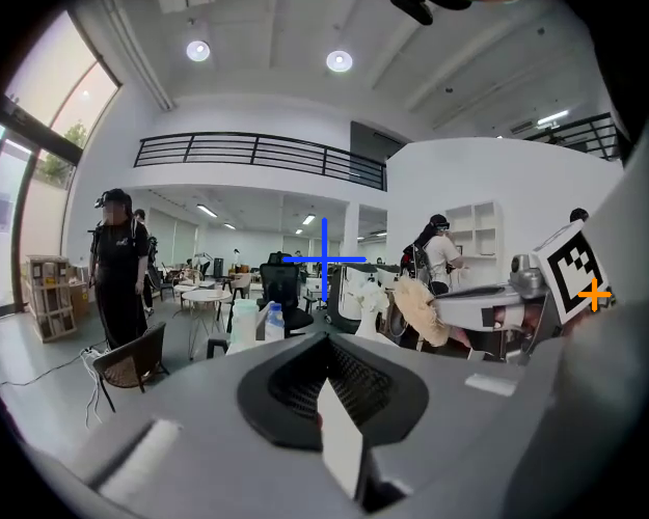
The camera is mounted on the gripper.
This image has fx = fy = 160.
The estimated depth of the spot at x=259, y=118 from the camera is 2.63 m.
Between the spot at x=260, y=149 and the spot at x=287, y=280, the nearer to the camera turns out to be the spot at x=287, y=280.
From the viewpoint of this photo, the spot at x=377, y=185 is 3.64 m away.
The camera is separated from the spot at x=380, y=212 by 3.63 m.
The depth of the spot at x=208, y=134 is 2.31 m.
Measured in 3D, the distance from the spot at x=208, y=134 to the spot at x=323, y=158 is 2.65 m.
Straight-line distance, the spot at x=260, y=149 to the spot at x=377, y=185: 2.87 m.
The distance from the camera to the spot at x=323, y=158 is 3.21 m.
